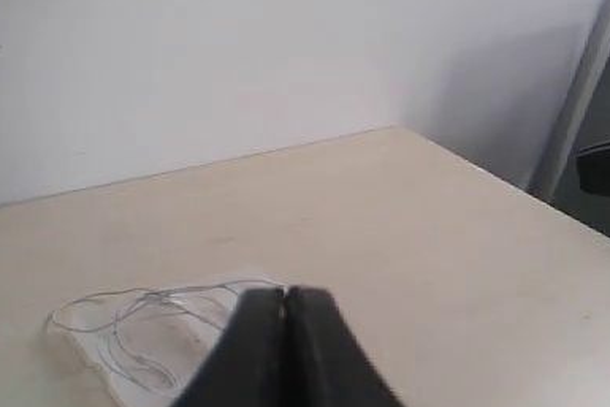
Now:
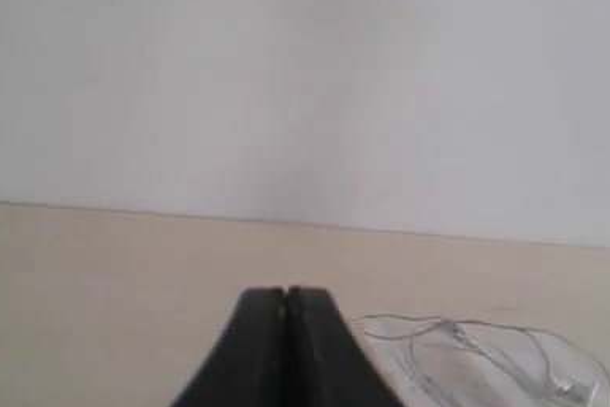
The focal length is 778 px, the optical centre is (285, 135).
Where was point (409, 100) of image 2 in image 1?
[81, 58]
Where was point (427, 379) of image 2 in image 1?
[133, 361]
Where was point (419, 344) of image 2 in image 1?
[125, 325]
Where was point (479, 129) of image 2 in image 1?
[163, 70]
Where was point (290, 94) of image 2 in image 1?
out of view
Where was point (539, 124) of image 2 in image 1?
[222, 52]
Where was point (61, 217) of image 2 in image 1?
out of view
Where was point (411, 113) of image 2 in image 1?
[86, 71]
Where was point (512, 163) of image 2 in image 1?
[203, 95]
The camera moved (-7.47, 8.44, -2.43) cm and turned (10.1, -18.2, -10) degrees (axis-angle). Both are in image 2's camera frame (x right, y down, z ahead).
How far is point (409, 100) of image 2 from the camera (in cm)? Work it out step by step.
Match in image 1: (81, 58)
Lens distortion: small
Without the rotation = (81, 58) rotated by (-10.1, 18.2, 10) degrees = (336, 184)
Shift in y = 184 − 100 = 84 px
Pixels from centre = 184 − 135 = 49 px
Depth = (focal length × move down − pixels from centre × move ahead) / shift = (778 × 8.44 − 49 × (-2.43)) / 84 = (6566.32 − (-119.07)) / 84 = 6685.39 / 84 = 79.6 cm
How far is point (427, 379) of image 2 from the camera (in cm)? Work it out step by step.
Match in image 1: (133, 361)
Lens distortion: small
Without the rotation = (133, 361) rotated by (-10.1, 18.2, 10) degrees = (329, 503)
Shift in y = 503 − 379 = 124 px
Pixels from centre = 503 − 135 = 368 px
Depth = (focal length × move down − pixels from centre × move ahead) / shift = (778 × 8.44 − 368 × (-2.43)) / 124 = (6566.32 − (-894.24)) / 124 = 7460.56 / 124 = 60.2 cm
